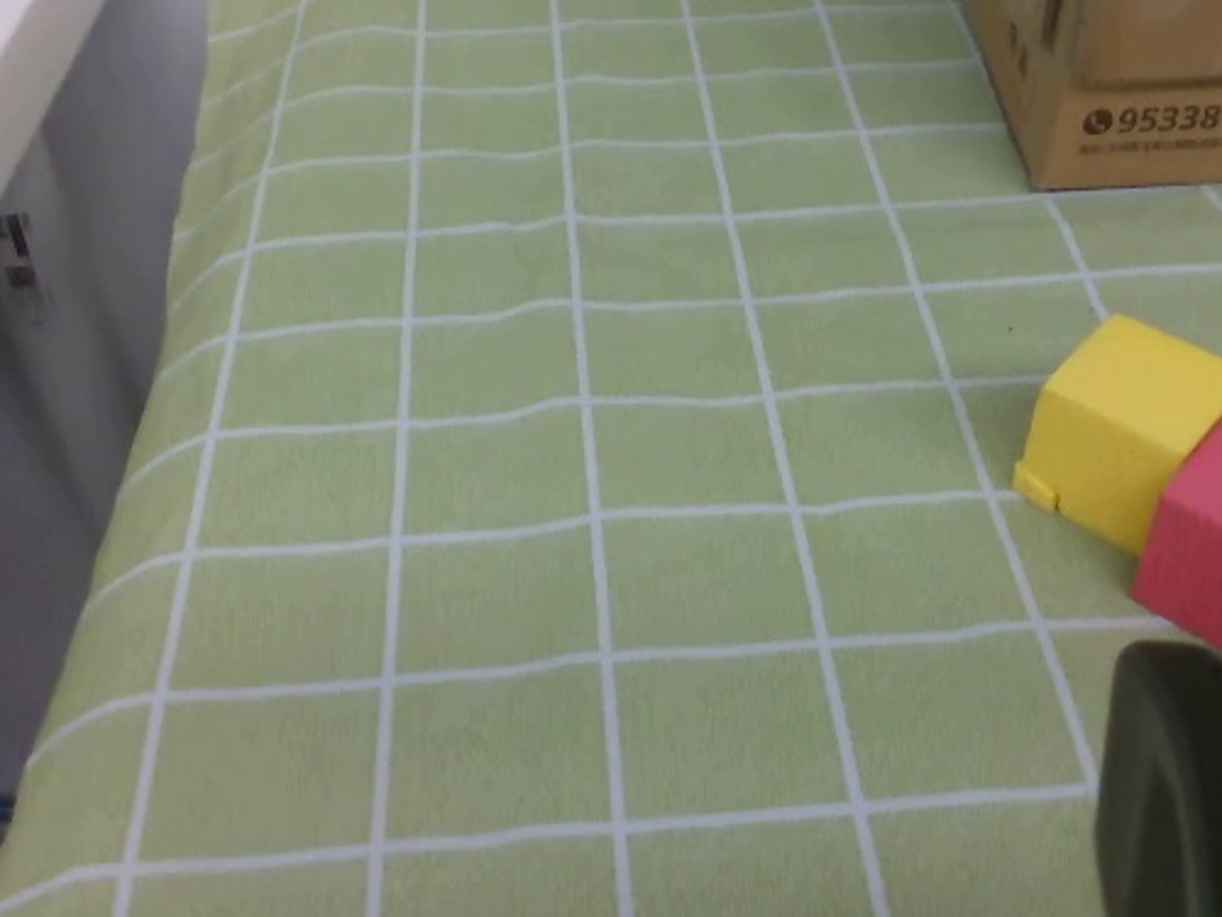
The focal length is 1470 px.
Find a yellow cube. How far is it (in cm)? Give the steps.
Location: (1135, 397)
Endpoints: (1063, 513), (1179, 340)
Size in the image = √((1179 − 1063)² + (513 − 340)²) = 208 px
Physical size ≈ 4.9 cm
Distance = focal length × physical size ÷ size in the image = 1470 × 4.9 ÷ 208 = 34.6 cm
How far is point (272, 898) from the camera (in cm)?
28.9
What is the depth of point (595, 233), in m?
0.447
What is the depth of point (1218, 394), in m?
0.337
